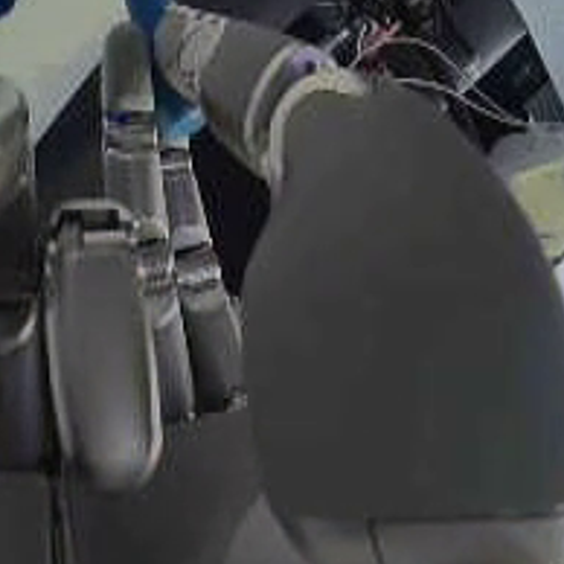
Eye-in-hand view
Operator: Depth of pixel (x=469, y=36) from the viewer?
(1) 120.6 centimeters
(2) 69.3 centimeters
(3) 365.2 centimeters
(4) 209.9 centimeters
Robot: 1
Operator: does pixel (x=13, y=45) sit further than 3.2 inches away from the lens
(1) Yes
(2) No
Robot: 1
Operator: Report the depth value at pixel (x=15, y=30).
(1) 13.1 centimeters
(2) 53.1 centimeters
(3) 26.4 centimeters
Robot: 1
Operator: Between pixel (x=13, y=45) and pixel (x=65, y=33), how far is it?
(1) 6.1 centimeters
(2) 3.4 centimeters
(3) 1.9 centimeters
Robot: 2
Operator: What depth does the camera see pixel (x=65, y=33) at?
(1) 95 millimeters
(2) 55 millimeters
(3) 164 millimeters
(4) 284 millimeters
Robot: 3
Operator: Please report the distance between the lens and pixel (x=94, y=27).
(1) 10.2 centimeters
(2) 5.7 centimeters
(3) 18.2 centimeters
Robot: 3
